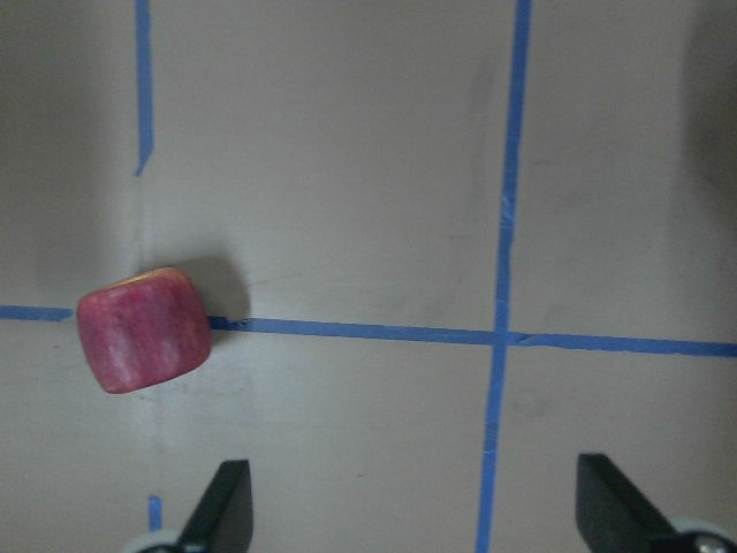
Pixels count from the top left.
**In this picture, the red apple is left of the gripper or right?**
Left

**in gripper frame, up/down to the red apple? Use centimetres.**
1.3 cm up

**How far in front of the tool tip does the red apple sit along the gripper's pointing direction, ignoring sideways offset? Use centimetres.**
15.8 cm

